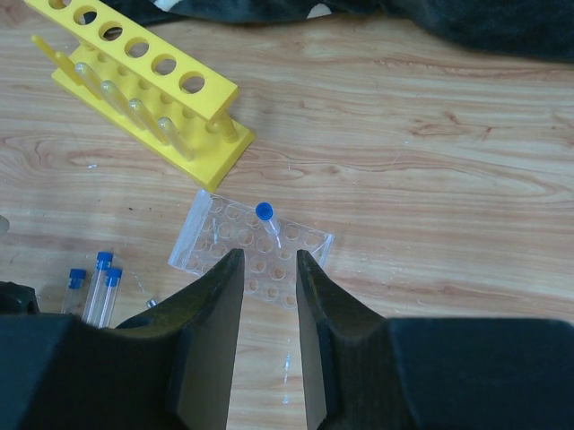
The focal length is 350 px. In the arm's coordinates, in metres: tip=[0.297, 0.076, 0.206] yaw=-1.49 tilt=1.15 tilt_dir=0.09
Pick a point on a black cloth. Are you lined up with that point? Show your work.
Black cloth: pixel (515, 27)
Spot straight below the gripper: (284, 289)
Gap right in the picture ~ 0.224 m
Gap up in the picture ~ 0.239 m
Picture right, in the arm's axes = (cos(yaw), sin(yaw)) = (cos(-1.49), sin(-1.49)) = (0.081, -0.997)
Picture up, in the arm's axes = (-sin(yaw), cos(yaw)) = (0.997, 0.081)
Move = gap right * picture right + gap up * picture up = 0.224 * (0.081, -0.997) + 0.239 * (0.997, 0.081) = (0.256, -0.204) m
Target = tip + move = (0.297, 0.076) + (0.256, -0.204) = (0.553, -0.128) m
Distance to move = sqrt(0.256**2 + (-0.204)**2) = 0.327 m
Lined up (within 0.02 m)? 0.327 >= 0.02, so no
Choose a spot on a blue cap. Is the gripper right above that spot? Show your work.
Blue cap: pixel (264, 210)
Spot straight below the gripper: (284, 289)
Gap right in the picture ~ -0.013 m
Gap up in the picture ~ 0.052 m
Picture right, in the arm's axes = (cos(yaw), sin(yaw)) = (cos(-1.49), sin(-1.49)) = (0.081, -0.997)
Picture up, in the arm's axes = (-sin(yaw), cos(yaw)) = (0.997, 0.081)
Move = gap right * picture right + gap up * picture up = -0.013 * (0.081, -0.997) + 0.052 * (0.997, 0.081) = (0.051, 0.017) m
Target = tip + move = (0.297, 0.076) + (0.051, 0.017) = (0.348, 0.093) m
Distance to move = sqrt(0.051**2 + 0.017**2) = 0.054 m
Lined up (within 0.02 m)? 0.054 >= 0.02, so no
